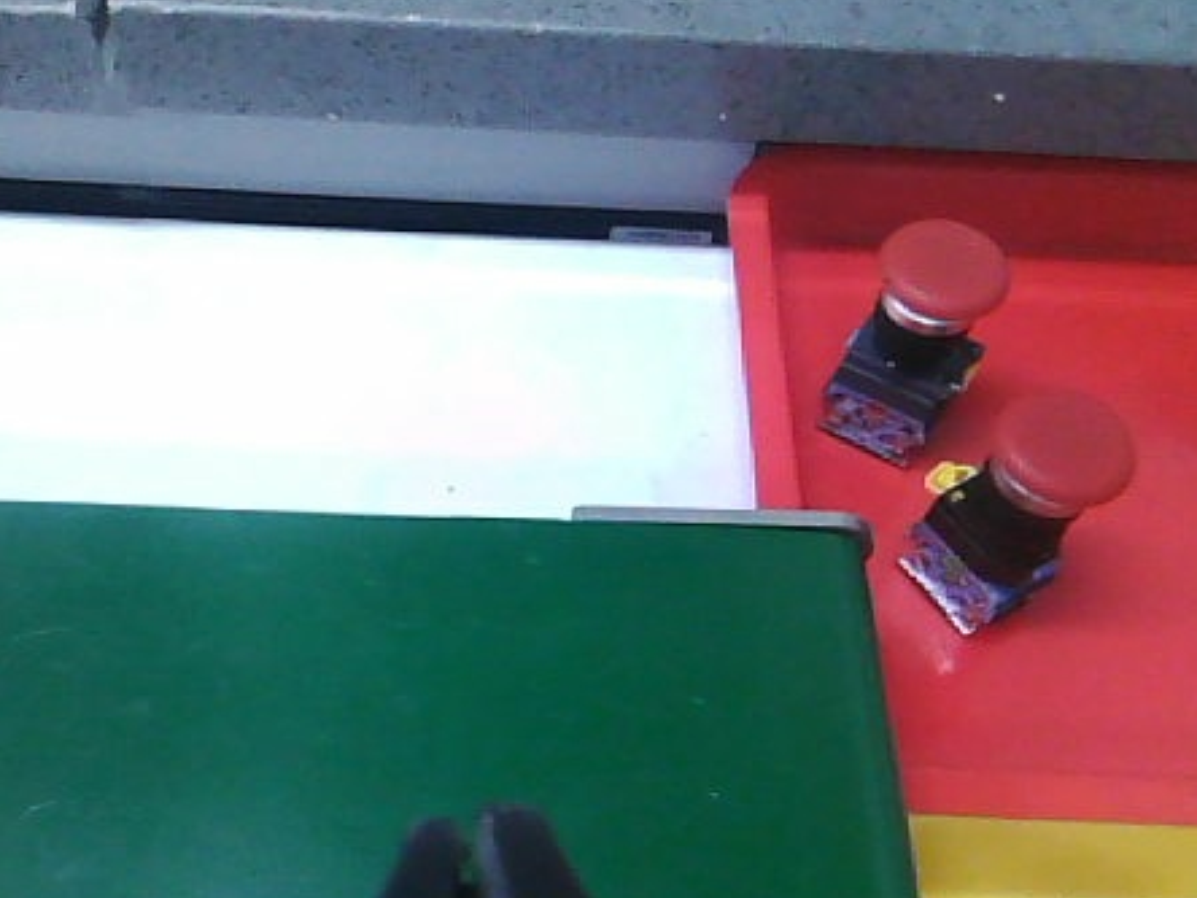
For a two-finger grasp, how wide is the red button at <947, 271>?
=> around 1.4 in
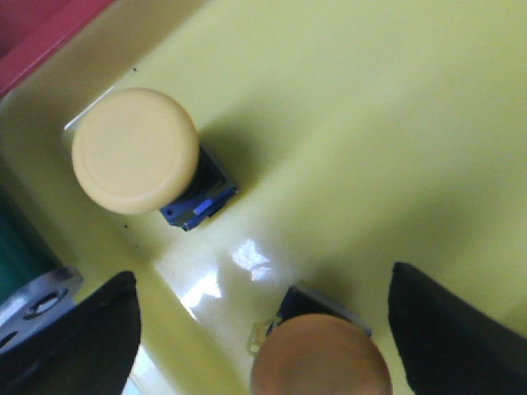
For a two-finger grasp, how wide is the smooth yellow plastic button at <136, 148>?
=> around 1.5 in
